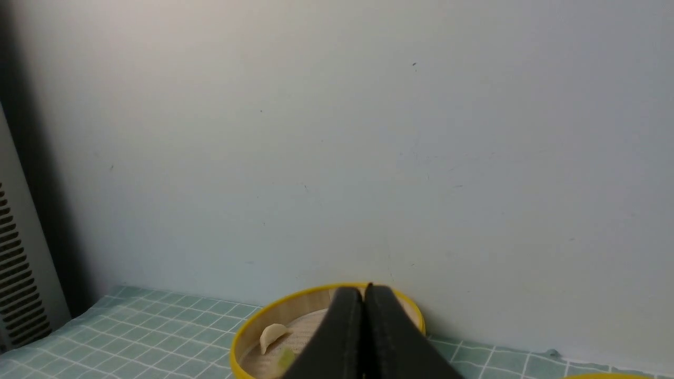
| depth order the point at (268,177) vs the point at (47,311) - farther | the point at (47,311) |
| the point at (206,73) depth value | 76.5 centimetres |
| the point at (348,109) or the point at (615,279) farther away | the point at (348,109) |
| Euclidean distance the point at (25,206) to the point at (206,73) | 59.6 centimetres |
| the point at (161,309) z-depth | 95.3 centimetres |
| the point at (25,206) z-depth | 104.8 centimetres |
